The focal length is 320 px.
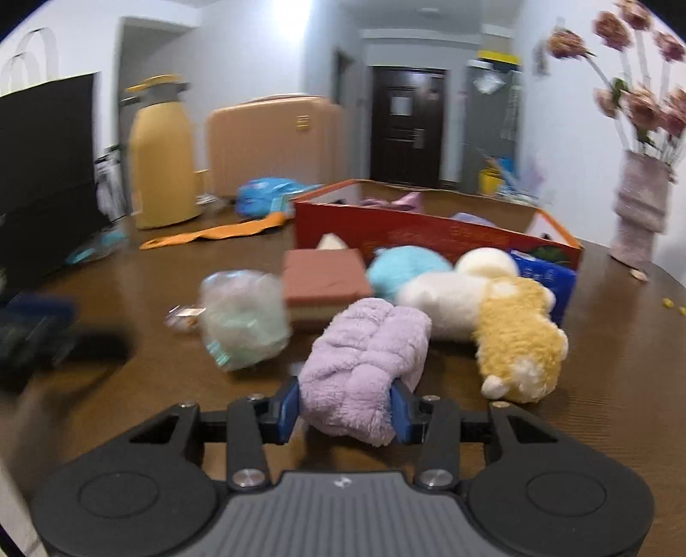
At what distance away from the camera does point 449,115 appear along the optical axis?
3847 mm

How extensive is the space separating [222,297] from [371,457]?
12.9cm

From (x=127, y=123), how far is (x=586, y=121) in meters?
4.786

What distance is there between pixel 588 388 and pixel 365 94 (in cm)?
506.0

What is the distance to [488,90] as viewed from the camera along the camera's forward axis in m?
2.234

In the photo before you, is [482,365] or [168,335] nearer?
[482,365]

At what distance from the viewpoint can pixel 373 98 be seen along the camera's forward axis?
4044mm

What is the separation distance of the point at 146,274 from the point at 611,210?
139.2 centimetres

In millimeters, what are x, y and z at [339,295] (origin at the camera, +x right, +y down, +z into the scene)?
(-4, -10, 239)

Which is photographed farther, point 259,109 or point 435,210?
point 259,109

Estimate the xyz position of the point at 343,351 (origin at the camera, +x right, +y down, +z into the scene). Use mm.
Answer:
(-1, 20, 149)

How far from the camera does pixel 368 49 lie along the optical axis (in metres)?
3.633

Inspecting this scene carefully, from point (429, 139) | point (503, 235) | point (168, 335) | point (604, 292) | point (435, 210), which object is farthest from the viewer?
point (429, 139)

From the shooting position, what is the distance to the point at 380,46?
3554 millimetres

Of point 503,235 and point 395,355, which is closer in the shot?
point 395,355

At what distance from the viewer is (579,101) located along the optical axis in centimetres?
100.4

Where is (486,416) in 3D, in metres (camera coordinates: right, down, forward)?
(0.043, 0.032, 0.086)

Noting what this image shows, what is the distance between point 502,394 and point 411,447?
6.2 cm

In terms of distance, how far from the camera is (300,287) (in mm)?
245

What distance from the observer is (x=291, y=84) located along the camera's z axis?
234.9 cm

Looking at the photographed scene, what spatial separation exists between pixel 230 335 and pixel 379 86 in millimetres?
5058

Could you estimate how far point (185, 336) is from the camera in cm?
23.8

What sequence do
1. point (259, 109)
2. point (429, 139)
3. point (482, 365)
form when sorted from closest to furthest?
point (482, 365) → point (259, 109) → point (429, 139)
